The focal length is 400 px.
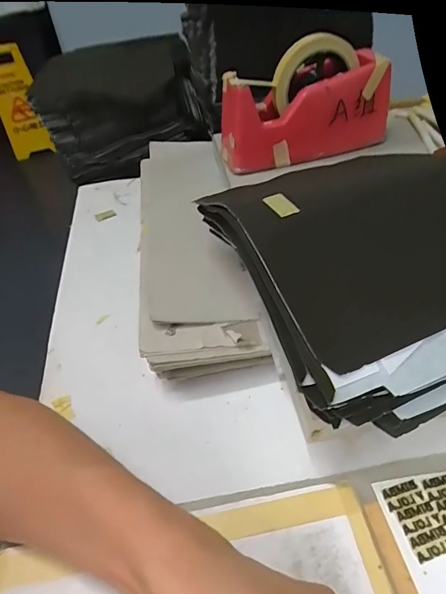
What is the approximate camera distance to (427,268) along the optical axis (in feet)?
1.041

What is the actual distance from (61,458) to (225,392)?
0.147 metres

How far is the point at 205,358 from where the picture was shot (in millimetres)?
331

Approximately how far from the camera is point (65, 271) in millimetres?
470

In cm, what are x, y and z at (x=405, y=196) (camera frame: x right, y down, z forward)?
(14.3, -7.9, 31.6)

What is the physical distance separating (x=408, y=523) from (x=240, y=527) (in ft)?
0.362

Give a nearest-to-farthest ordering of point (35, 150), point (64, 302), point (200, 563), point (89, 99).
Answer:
point (200, 563) → point (64, 302) → point (89, 99) → point (35, 150)

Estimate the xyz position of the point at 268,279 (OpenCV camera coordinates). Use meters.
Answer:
(0.030, -0.011, 0.260)

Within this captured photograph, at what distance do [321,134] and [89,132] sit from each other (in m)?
0.310

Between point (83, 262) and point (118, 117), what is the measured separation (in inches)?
9.02

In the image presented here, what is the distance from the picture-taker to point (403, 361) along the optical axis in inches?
9.81

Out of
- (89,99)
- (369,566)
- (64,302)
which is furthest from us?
(89,99)

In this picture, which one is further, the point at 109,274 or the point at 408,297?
the point at 109,274

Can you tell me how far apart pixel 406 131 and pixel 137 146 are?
0.370 metres

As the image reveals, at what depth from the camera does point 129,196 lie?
0.580 meters

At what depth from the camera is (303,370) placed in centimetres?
24.5

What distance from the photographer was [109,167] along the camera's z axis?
0.603 metres

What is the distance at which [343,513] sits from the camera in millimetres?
265

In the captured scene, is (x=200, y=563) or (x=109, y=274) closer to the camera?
(x=200, y=563)

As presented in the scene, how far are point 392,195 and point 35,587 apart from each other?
1.190ft

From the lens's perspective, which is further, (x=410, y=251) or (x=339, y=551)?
(x=410, y=251)

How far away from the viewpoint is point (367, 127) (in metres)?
0.486

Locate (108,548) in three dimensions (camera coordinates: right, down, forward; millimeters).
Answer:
(-60, 130, 209)
